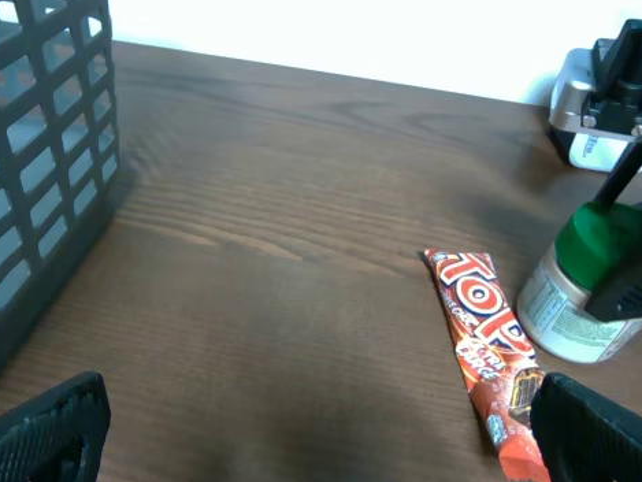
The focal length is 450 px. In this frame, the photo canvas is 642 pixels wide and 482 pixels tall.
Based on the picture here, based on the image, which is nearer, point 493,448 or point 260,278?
point 493,448

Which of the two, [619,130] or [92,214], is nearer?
[619,130]

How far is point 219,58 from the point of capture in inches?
22.65

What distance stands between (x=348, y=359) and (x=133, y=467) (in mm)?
126

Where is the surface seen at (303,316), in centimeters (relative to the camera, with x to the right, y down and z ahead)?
(-1.2, 4.9, 28.5)

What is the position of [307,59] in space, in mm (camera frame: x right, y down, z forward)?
(-18, -237, 580)

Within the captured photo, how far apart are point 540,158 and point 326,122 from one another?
23.3 cm

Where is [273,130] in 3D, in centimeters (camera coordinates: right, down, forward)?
(-4.9, -11.2, 45.4)

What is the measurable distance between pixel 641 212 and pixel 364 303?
0.172 meters

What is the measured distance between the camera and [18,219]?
0.665 ft

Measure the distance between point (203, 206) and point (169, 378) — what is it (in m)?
0.151

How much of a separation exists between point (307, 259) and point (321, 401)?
0.110 m

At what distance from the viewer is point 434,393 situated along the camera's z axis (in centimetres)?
25.7

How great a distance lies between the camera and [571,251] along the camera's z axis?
0.248m

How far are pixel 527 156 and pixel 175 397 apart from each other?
1.390ft

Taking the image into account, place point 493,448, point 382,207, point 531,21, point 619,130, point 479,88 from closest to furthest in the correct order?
point 619,130 → point 493,448 → point 382,207 → point 531,21 → point 479,88

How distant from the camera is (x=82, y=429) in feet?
0.282

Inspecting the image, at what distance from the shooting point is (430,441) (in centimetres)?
23.5

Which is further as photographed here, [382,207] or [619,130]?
[382,207]

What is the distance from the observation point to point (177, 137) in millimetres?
421

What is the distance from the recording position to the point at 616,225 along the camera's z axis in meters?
0.250

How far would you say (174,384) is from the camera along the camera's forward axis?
241mm

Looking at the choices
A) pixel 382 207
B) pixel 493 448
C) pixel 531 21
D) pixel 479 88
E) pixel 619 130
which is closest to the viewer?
pixel 619 130
